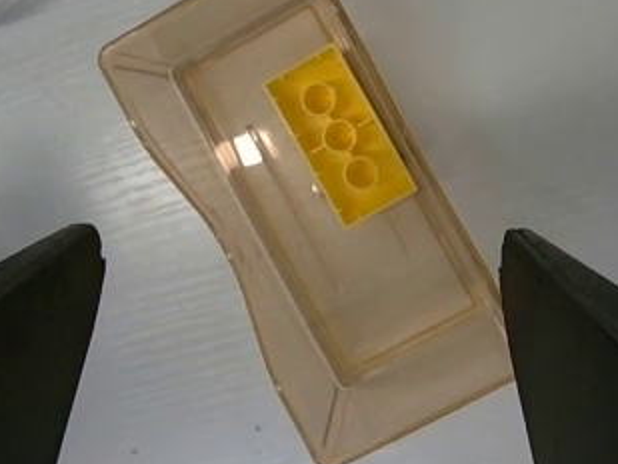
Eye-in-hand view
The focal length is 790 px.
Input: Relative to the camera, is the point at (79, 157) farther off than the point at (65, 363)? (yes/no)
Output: Yes.
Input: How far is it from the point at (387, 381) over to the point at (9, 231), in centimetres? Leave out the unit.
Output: 17.1
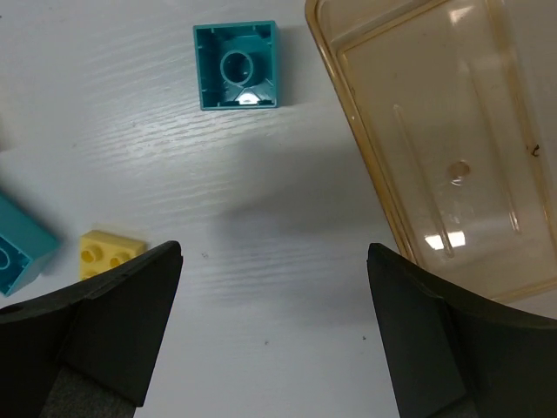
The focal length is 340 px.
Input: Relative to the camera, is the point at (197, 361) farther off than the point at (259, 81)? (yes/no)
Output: Yes.
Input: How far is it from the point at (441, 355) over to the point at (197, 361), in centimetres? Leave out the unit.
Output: 16.5
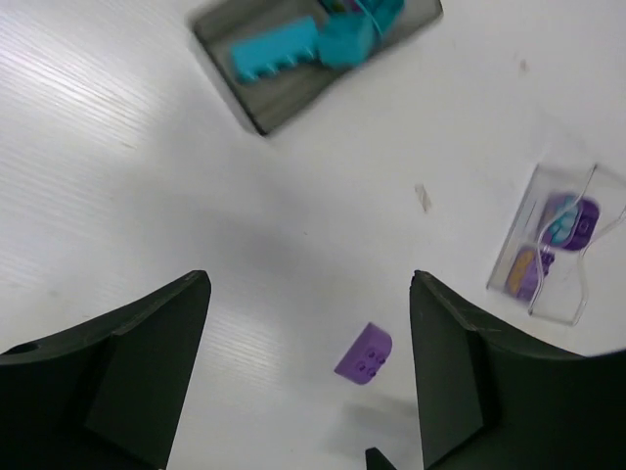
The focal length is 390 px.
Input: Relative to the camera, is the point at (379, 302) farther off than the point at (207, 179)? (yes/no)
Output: Yes.
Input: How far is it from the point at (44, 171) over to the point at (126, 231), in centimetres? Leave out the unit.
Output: 6.7
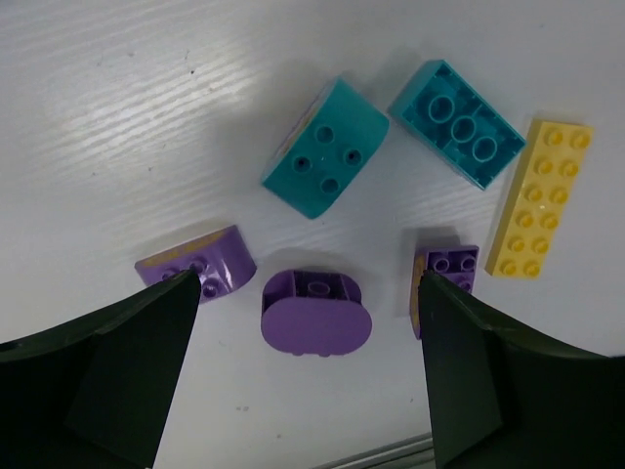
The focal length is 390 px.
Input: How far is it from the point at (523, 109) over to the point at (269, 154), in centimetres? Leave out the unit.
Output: 14.2
